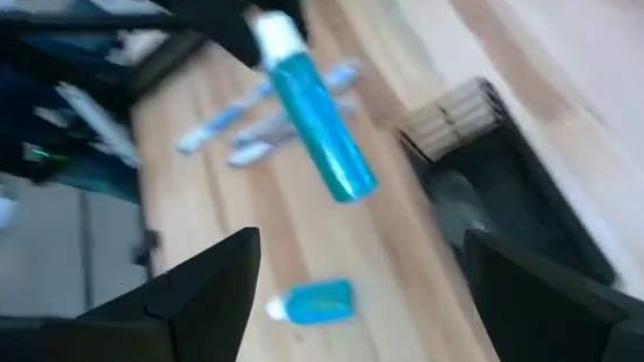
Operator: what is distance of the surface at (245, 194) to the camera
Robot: 47.6 cm
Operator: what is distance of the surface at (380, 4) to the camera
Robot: 44.3 cm
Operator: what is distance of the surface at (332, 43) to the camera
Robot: 46.6 cm
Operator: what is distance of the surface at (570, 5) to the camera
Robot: 33.6 cm
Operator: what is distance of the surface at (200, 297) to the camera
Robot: 6.9 cm
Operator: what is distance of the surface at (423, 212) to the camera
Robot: 35.8 cm
